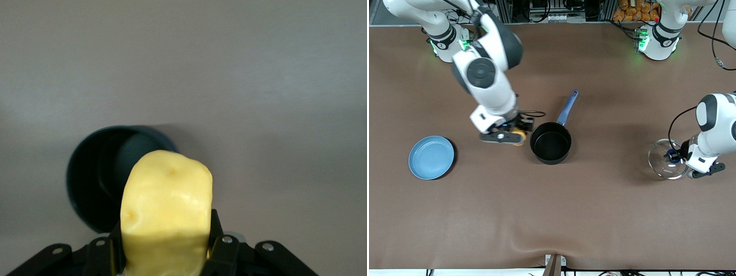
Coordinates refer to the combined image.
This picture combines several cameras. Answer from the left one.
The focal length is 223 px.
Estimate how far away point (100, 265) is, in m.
0.089
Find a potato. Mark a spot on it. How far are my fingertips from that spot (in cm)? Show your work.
Where the fingertips would meet: pixel (170, 220), depth ≈ 16.4 cm
Potato: pixel (166, 216), depth ≈ 12.0 cm
Ahead = object depth - fingertip depth = 12.0 - 16.4 = -4.4 cm
Right of the fingertips ≈ 0.1 cm
Down from the fingertips ≈ -1.8 cm
Straight-line distance = sqrt(ahead^2 + right^2 + down^2) = sqrt((-4.4)^2 + 0.1^2 + (-1.8)^2) = 4.8 cm
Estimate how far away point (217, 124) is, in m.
0.374
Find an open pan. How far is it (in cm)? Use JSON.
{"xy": [106, 178], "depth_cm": 39.7}
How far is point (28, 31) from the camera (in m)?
0.379
